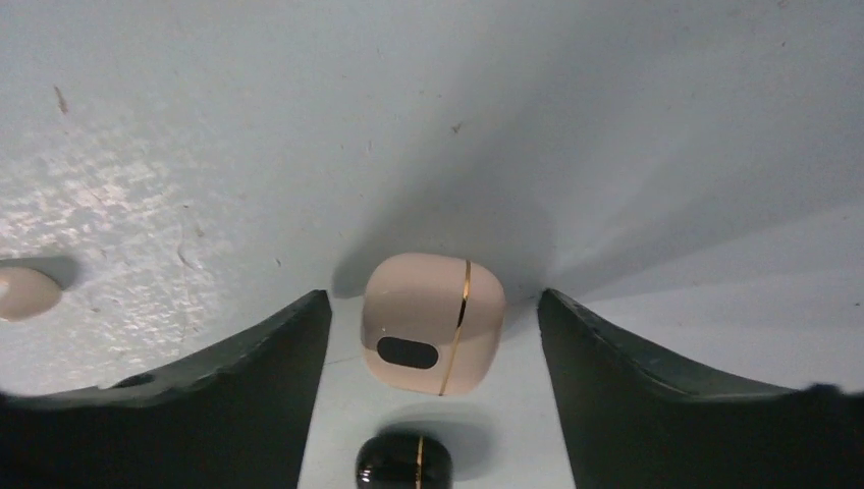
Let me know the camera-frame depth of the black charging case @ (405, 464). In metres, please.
The camera is 0.188 m from the black charging case @ (405, 464).
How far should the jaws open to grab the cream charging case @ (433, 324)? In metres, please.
About 0.043 m, judging by the image.
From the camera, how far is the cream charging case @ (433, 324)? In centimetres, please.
About 12.8 cm.
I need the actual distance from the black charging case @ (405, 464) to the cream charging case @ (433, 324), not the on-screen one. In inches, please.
I'd say 3.7 in.
